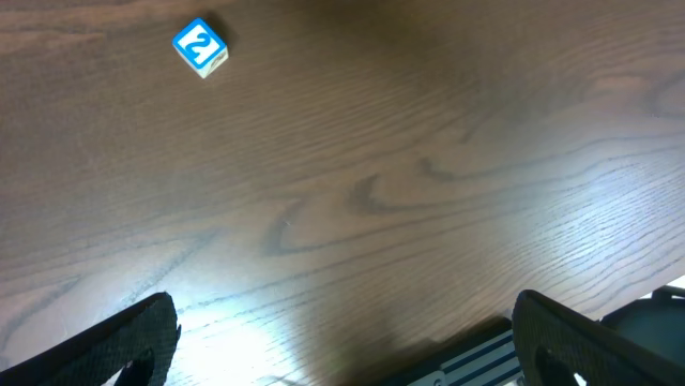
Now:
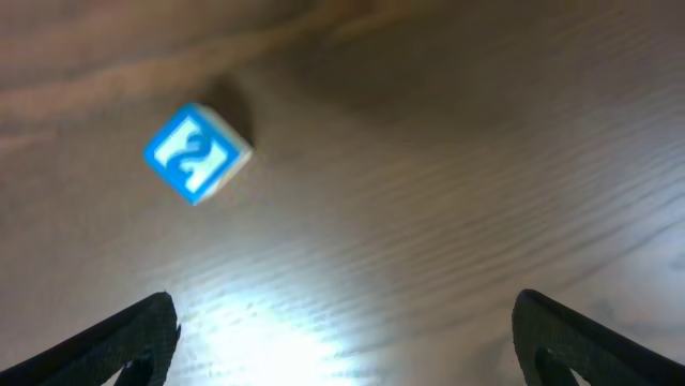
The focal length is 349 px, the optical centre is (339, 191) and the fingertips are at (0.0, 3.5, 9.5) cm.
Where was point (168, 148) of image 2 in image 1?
[186, 38]
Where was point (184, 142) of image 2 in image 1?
[195, 36]
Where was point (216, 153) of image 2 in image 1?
[213, 44]
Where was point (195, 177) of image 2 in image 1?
[201, 56]
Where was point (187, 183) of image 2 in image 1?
[196, 59]
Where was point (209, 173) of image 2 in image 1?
[209, 55]
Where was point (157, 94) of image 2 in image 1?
[172, 18]
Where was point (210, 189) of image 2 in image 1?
[207, 65]
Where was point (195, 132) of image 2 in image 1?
[202, 32]
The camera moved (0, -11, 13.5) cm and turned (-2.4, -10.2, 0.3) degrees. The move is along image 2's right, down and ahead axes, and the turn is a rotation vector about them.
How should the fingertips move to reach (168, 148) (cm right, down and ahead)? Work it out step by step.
Match in image 1: (186, 38)
Lens distortion: small
With the camera's turn undone = (186, 38) rotated by (2.4, 10.2, -0.3) degrees = (253, 31)
Shift in y = 31 - 148 = -117 px
Pixels from centre = 31 - 191 = -160 px
Depth = (focal length * move down - pixels from centre * move ahead) / shift = (349 * (-11) - (-160) * 13.5) / (-117) = (-3839 - (-2160)) / (-117) = -1679 / (-117) = 14.4 cm
Right of the camera = (x - centre x) * depth / focal length = (168 - 339) * 14.4 / 349 = -7.1 cm
Down from the camera = (y - centre y) * depth / focal length = (148 - 191) * 14.4 / 349 = -1.8 cm
Offset = (right, down, depth) - fingertips = (-7.1, -1.8, 14.4) - (0.0, 3.5, 9.5) = (-7.1, -5.3, 4.9) cm
Would closing now pinch that exact spot? no
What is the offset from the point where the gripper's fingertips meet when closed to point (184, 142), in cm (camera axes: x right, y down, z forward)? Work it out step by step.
Match in image 1: (195, 36)
Lens distortion: small
With the camera's turn undone = (195, 36) rotated by (2.4, 10.2, -0.3) degrees = (261, 28)
Shift in y = 28 - 142 = -114 px
Pixels from centre = 28 - 191 = -163 px
Depth = (focal length * move down - pixels from centre * move ahead) / shift = (349 * (-11) - (-163) * 13.5) / (-114) = (-3839 - (-2200.5)) / (-114) = -1638.5 / (-114) = 14.4 cm
Right of the camera = (x - centre x) * depth / focal length = (184 - 339) * 14.4 / 349 = -6.4 cm
Down from the camera = (y - centre y) * depth / focal length = (142 - 191) * 14.4 / 349 = -2.0 cm
Offset = (right, down, depth) - fingertips = (-6.4, -2.0, 14.4) - (0.0, 3.5, 9.5) = (-6.4, -5.5, 4.9) cm
Would closing now pinch that exact spot? no
